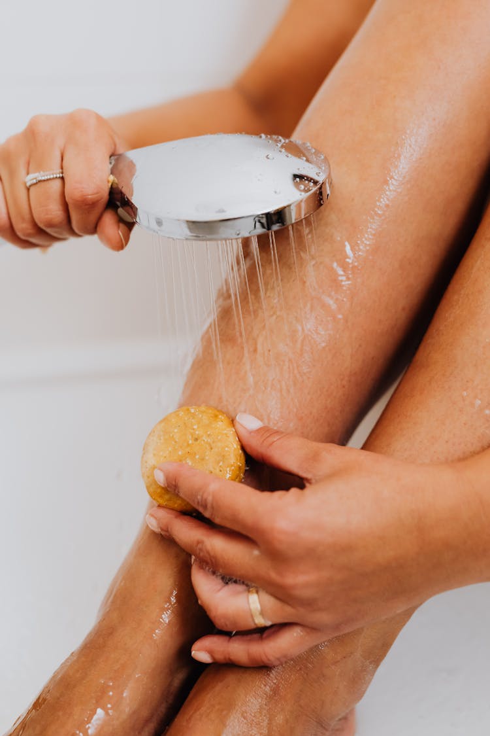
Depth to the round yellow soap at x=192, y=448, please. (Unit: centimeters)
63.1 centimeters

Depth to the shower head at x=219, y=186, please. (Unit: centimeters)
59.6 centimeters

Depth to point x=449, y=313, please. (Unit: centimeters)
66.0 centimeters

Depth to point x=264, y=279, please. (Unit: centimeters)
68.9 centimeters

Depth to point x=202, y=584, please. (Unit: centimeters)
60.7 centimeters

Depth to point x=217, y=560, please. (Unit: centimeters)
59.0 centimeters

